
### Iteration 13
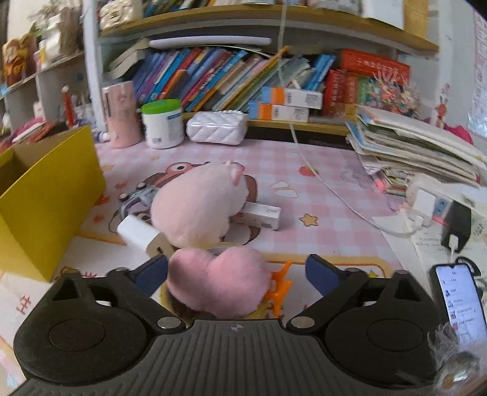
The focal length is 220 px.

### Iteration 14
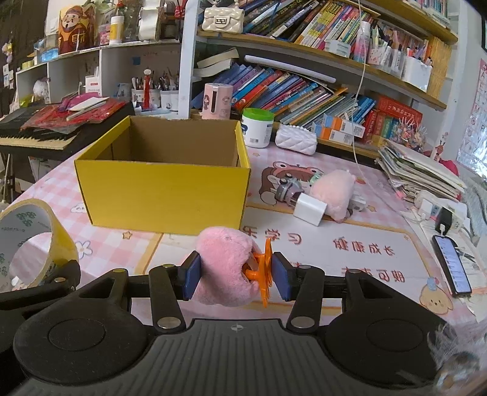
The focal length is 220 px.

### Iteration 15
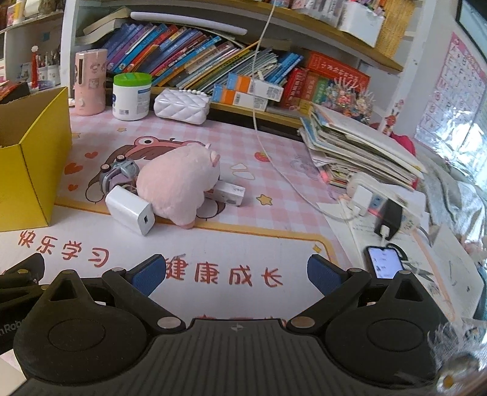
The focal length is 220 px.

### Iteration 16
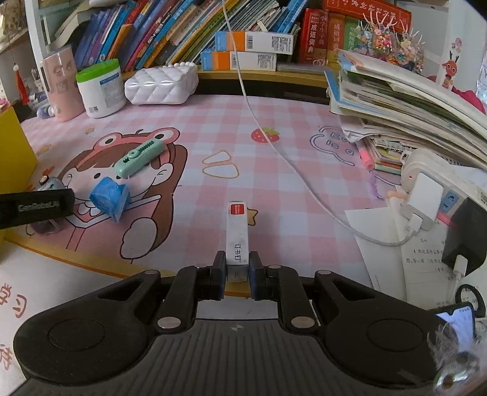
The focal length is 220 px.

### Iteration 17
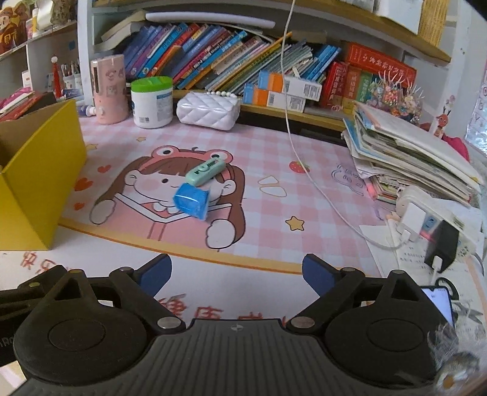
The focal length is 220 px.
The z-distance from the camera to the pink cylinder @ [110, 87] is 0.401 metres.
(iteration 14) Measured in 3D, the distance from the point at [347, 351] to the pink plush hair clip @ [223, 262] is 0.097 metres.
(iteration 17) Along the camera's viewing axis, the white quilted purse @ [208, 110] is 0.417 metres out.
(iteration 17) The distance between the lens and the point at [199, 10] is 0.426 metres.
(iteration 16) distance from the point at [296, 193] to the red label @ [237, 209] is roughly 0.091 metres
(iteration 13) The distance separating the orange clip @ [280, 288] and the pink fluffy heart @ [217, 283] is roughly 0.044 metres.
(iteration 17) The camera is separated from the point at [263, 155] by 0.400 metres.
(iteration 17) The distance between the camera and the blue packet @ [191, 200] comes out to 0.265 metres.
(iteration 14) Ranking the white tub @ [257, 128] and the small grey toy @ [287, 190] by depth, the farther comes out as the white tub.
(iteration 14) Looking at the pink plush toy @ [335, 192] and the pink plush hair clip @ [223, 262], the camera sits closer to the pink plush hair clip.
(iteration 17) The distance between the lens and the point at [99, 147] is 0.378 metres.
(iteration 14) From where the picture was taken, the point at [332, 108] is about 0.684 metres away.
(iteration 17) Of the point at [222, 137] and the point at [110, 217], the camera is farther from the point at [222, 137].
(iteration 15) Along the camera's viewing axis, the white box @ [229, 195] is 0.307 metres out.
